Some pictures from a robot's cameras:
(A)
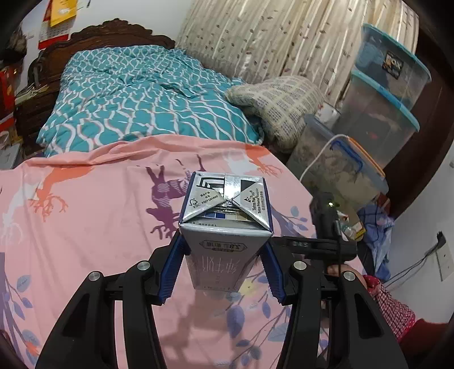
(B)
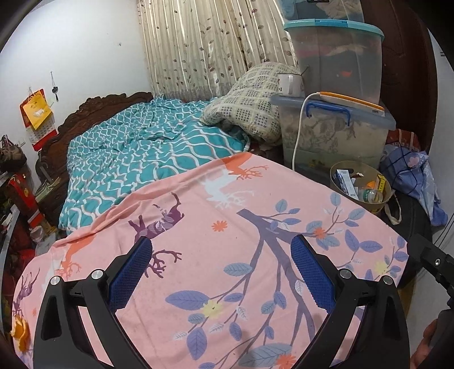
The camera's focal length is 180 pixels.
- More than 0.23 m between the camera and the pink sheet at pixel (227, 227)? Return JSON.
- {"result": true}
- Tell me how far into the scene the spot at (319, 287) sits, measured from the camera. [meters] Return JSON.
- {"result_m": 0.069}
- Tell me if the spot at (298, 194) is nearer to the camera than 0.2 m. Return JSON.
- {"result": false}
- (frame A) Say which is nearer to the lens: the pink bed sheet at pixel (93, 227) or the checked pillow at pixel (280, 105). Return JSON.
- {"result": "pink bed sheet"}
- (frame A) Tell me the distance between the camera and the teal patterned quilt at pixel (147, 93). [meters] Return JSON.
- {"result_m": 0.752}
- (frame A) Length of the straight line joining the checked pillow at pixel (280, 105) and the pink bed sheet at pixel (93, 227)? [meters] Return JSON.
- {"result_m": 0.791}
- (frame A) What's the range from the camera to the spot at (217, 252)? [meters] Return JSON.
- {"result_m": 0.101}
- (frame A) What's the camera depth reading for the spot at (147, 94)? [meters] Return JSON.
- {"result_m": 0.749}
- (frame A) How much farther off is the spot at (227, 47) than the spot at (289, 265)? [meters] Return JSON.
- {"result_m": 1.209}
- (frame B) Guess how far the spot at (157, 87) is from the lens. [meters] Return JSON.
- {"result_m": 1.985}
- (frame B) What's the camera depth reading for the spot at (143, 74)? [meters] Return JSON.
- {"result_m": 1.839}
